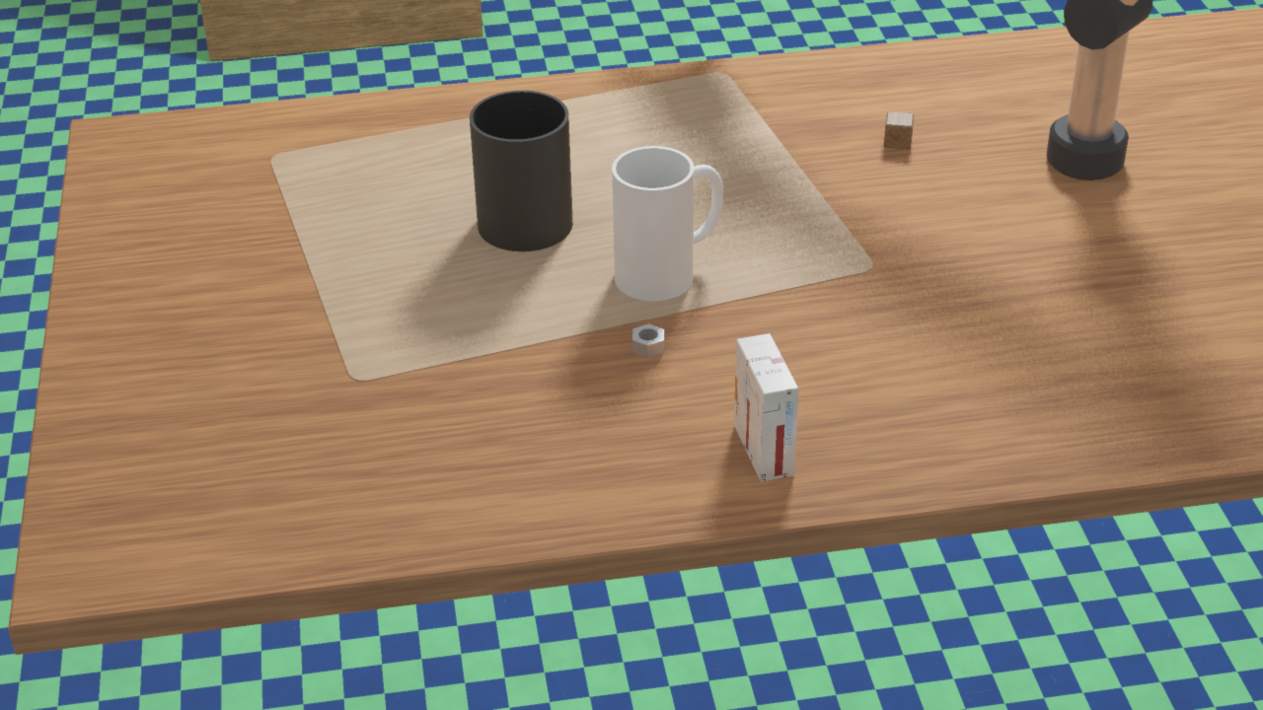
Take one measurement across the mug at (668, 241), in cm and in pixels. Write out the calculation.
True size ~ 12.8 cm
Endpoints: (666, 146), (670, 297)
Apparent size = sqrt((670 - 666)**2 + (297 - 146)**2) = 151 px
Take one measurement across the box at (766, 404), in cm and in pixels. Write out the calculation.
True size ~ 11.0 cm
Endpoints: (764, 480), (768, 334)
Apparent size = sqrt((768 - 764)**2 + (480 - 334)**2) = 146 px
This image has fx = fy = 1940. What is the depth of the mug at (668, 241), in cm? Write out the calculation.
Distance = focal length * true size / apparent size = 1940 * 12.8 / 151 = 164.5 cm
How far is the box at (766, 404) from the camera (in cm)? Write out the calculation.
Distance = focal length * true size / apparent size = 1940 * 11.0 / 146 = 146.2 cm
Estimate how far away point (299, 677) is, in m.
2.572
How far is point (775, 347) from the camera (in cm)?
145.7
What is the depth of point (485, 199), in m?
1.692
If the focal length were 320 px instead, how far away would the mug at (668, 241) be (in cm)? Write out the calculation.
Distance = focal length * true size / apparent size = 320 * 12.8 / 151 = 27.1 cm
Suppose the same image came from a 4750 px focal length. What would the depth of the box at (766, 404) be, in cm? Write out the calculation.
Distance = focal length * true size / apparent size = 4750 * 11.0 / 146 = 357.9 cm
